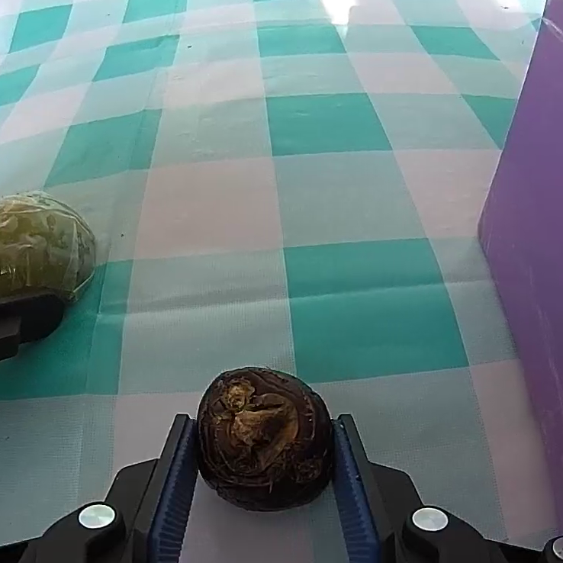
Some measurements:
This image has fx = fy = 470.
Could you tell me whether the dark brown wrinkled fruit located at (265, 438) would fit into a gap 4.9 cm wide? yes
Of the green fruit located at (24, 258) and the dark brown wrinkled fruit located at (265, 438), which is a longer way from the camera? green fruit
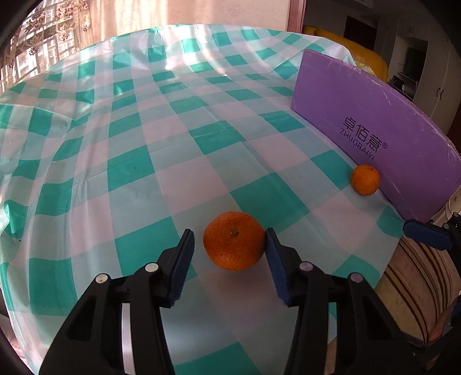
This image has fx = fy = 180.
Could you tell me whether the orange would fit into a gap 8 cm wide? yes
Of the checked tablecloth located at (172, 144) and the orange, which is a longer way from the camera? checked tablecloth
